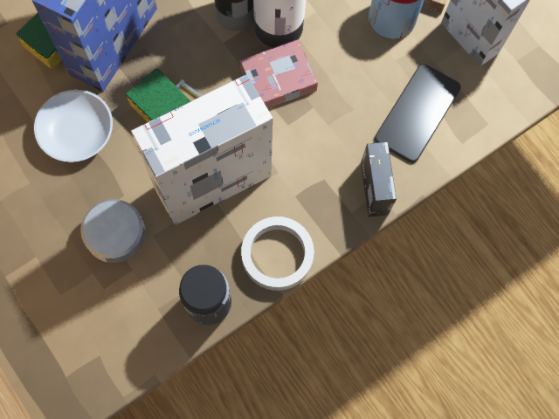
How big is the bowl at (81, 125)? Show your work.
Actual span: about 11.1 cm
Edge pixels: (34, 125), (112, 125)
Apparent span = 112 - 34 = 78 px
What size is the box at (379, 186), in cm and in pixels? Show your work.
Actual span: about 10.4 cm
Edge pixels: (373, 143), (383, 214)
Apparent span = sqrt((383 - 373)^2 + (214 - 143)^2) = 72 px
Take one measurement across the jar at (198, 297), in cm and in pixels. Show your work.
Actual span: about 6.1 cm
Edge pixels: (183, 305), (227, 284)
Apparent span = sqrt((227 - 183)^2 + (305 - 284)^2) = 49 px
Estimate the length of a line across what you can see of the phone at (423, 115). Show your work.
Actual span: about 7.1 cm
Edge pixels: (397, 100), (438, 125)
Apparent span = sqrt((438 - 397)^2 + (125 - 100)^2) = 48 px
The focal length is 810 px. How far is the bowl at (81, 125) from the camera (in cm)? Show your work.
Depth = focal length * actual span / apparent span = 810 * 11.1 / 78 = 115.3 cm
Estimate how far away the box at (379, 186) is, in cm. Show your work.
Depth = focal length * actual span / apparent span = 810 * 10.4 / 72 = 117.0 cm
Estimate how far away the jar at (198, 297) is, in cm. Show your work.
Depth = focal length * actual span / apparent span = 810 * 6.1 / 49 = 100.8 cm
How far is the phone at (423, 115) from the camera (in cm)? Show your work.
Depth = focal length * actual span / apparent span = 810 * 7.1 / 48 = 119.8 cm
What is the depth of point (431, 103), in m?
1.206
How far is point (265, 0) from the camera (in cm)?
111.9
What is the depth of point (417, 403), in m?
1.734
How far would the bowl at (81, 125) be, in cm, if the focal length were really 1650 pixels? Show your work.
Depth = focal length * actual span / apparent span = 1650 * 11.1 / 78 = 234.8 cm
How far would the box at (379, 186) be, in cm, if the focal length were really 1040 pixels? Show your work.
Depth = focal length * actual span / apparent span = 1040 * 10.4 / 72 = 150.2 cm
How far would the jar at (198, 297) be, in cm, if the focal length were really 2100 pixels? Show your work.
Depth = focal length * actual span / apparent span = 2100 * 6.1 / 49 = 261.4 cm
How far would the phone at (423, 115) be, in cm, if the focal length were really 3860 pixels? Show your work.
Depth = focal length * actual span / apparent span = 3860 * 7.1 / 48 = 571.0 cm
